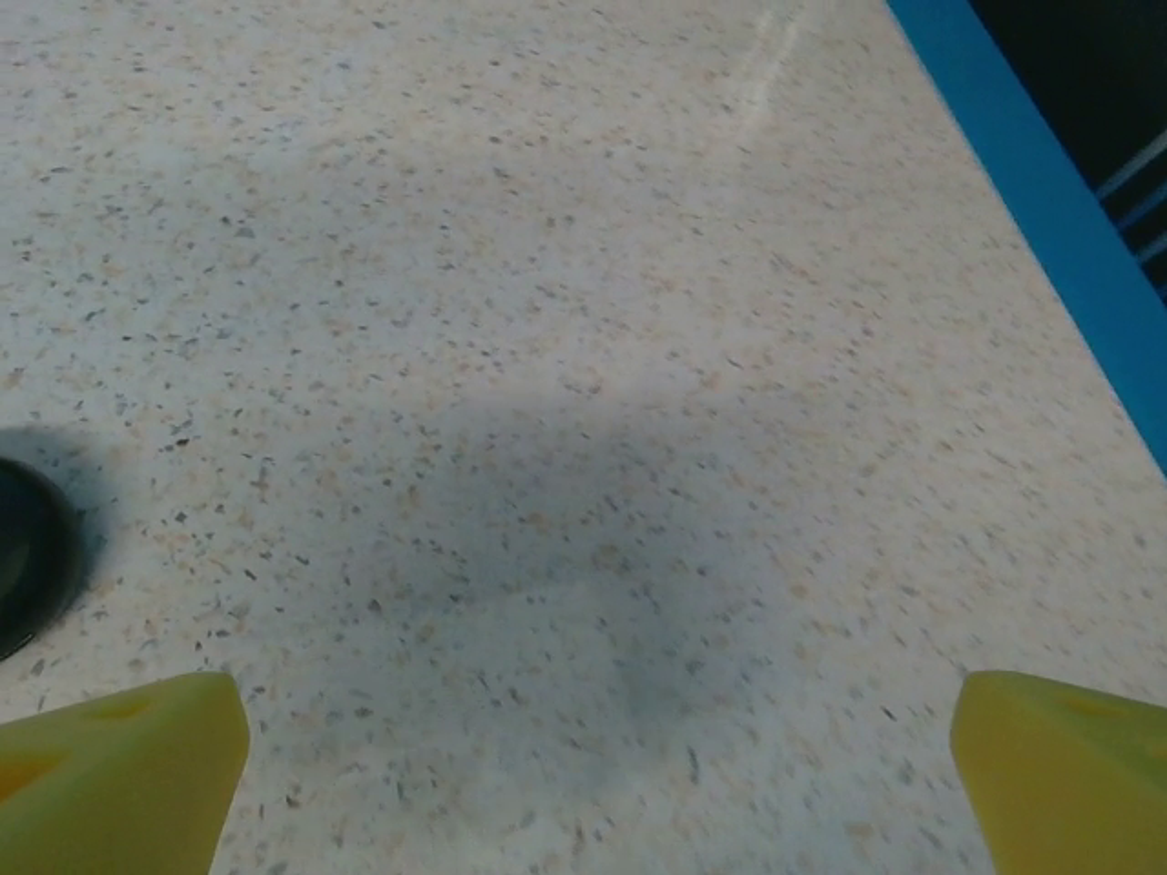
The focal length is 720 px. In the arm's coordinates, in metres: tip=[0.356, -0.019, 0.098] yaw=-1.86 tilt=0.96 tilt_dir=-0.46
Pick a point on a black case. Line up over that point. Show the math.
Black case: pixel (22, 547)
Where the gripper would land: (513, 757)
Gap right in the picture ≈ -0.105 m
Gap up in the picture ≈ 0.037 m
Picture right, in the arm's axes = (cos(yaw), sin(yaw)) = (cos(-1.86), sin(-1.86)) = (-0.285, -0.958)
Picture up, in the arm's axes = (-sin(yaw), cos(yaw)) = (0.958, -0.285)
Move = gap right × picture right + gap up × picture up = -0.105 × (-0.285, -0.958) + 0.037 × (0.958, -0.285) = (0.065, 0.090) m
New position = tip + move = (0.356, -0.019) + (0.065, 0.090) = (0.421, 0.071) m
Length of the move = √(0.065² + 0.090²) = 0.111 m
Lined up before moving (within 0.02 m)? 0.111 ≥ 0.02, so no
